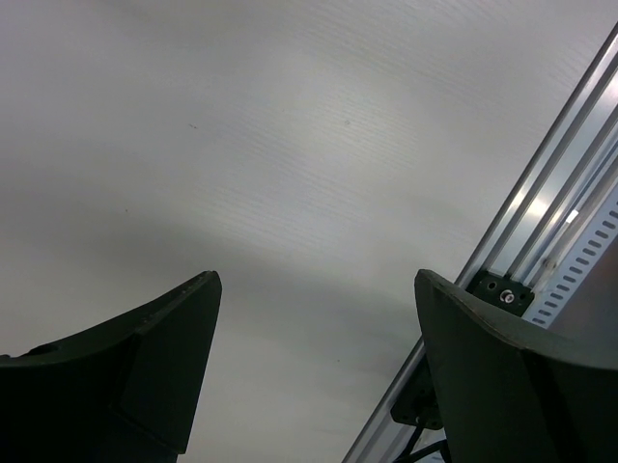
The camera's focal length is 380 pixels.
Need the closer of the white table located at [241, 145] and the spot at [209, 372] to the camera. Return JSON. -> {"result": "white table located at [241, 145]"}
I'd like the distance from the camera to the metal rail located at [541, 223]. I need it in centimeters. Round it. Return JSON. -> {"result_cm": 36}
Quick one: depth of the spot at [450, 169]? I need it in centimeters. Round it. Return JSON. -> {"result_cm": 32}
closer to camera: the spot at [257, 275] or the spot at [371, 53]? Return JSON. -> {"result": "spot at [371, 53]"}
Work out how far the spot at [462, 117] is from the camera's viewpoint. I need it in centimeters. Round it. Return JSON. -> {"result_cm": 30}
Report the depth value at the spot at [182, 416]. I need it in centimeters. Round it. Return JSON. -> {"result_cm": 11}
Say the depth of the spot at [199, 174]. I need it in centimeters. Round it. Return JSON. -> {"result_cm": 29}
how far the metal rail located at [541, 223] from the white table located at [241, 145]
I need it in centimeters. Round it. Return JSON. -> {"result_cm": 29}
